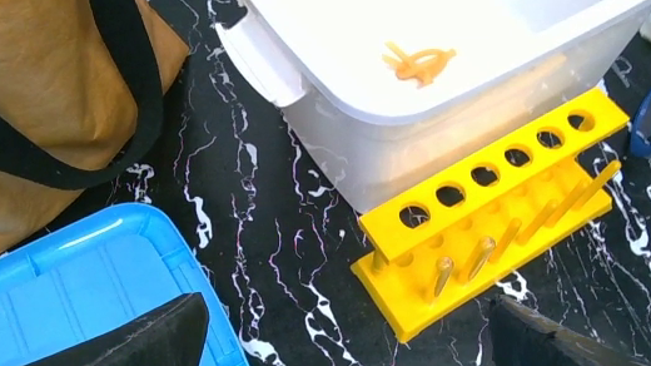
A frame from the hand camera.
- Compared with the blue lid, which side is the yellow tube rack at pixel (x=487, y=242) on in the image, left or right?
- Right.
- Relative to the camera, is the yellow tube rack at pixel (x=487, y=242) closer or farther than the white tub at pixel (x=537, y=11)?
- Closer.
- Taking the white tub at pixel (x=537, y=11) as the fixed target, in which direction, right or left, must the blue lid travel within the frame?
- Right.
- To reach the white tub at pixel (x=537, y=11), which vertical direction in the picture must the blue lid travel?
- Up.
